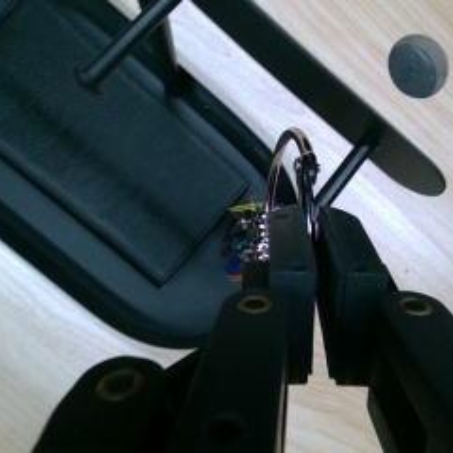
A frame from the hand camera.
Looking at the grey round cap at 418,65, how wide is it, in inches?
Roughly 2.0 in
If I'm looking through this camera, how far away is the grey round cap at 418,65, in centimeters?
Roughly 31.8 cm
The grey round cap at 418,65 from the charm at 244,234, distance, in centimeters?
Roughly 18.9 cm
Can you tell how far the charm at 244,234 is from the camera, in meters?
Roughly 0.294 m
